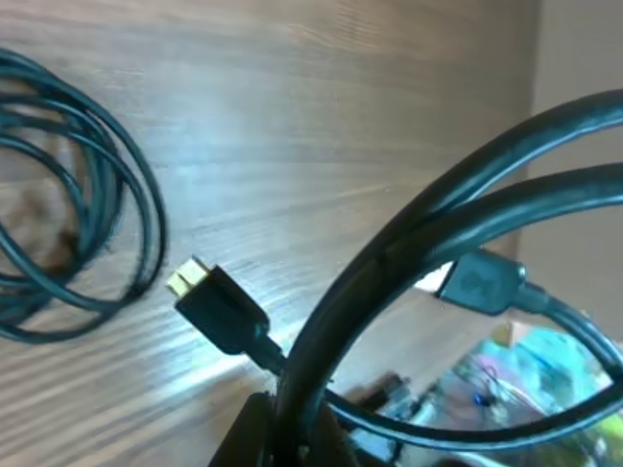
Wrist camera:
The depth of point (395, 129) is 48.9 cm.
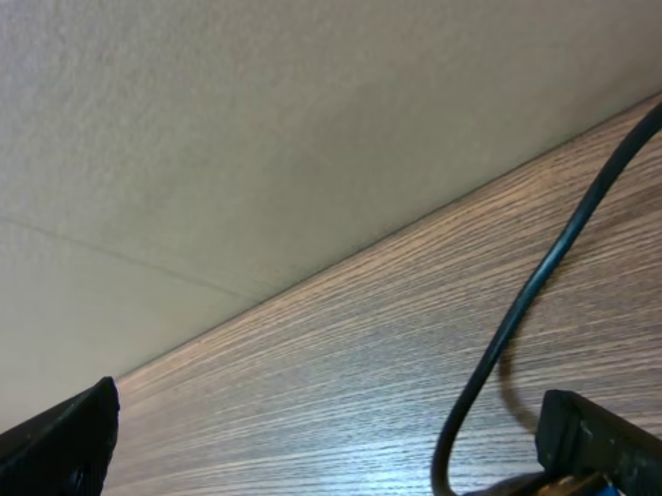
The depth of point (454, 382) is 19.1 cm.
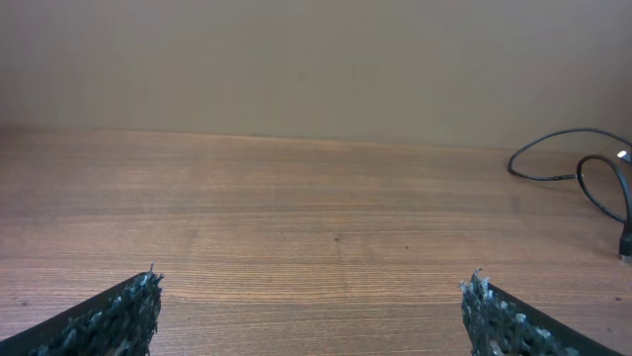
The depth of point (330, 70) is 56.8 cm.
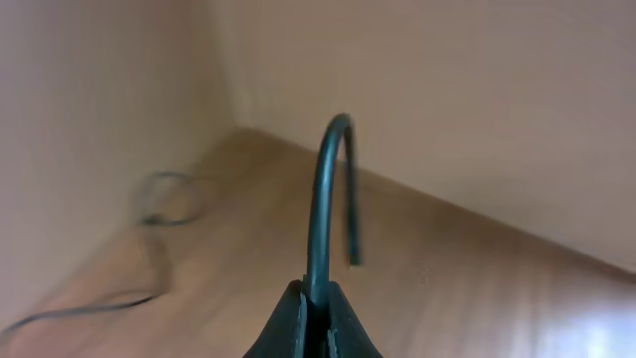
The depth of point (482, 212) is 56.3 cm.
